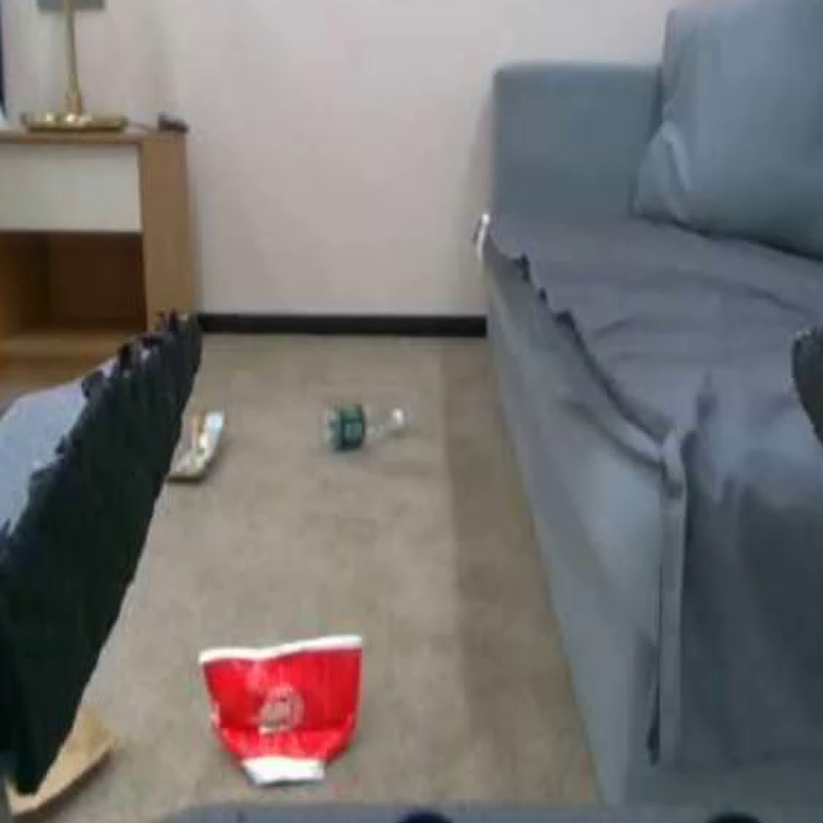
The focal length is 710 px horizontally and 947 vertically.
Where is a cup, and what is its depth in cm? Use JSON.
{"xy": [285, 701], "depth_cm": 74.2}
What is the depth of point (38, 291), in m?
1.831
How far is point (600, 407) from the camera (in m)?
0.659
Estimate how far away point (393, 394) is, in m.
1.682
